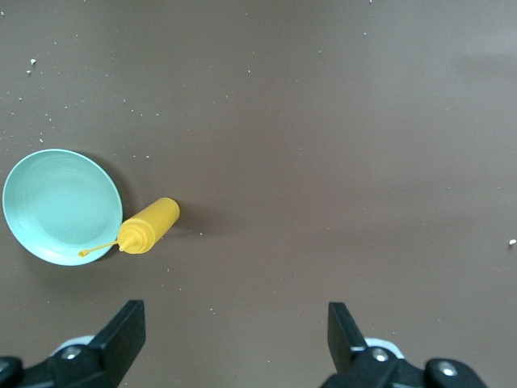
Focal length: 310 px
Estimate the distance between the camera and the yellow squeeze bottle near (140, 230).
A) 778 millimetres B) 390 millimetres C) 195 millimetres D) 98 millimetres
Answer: B
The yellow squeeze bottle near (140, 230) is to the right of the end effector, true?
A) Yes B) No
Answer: B
